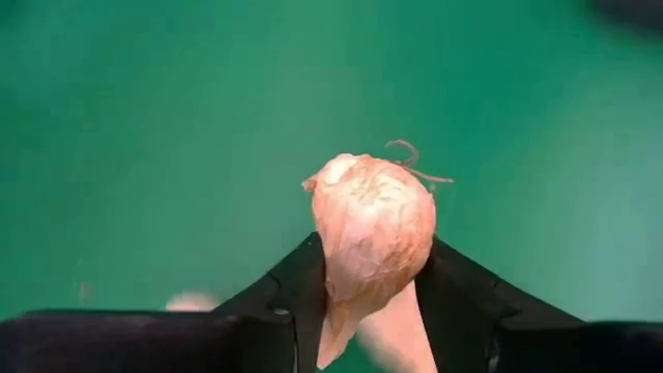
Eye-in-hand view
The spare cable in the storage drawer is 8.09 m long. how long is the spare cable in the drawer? 8.09 m
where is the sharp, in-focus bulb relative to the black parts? It's held between the two black gripper fingers.
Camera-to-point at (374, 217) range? 3.2 in
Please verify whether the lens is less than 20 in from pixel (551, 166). Yes
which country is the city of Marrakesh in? Marrakesh is in Morocco.
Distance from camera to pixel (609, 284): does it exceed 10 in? No
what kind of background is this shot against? a plain green surface
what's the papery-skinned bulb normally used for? It's normally used in cooking to add flavour.
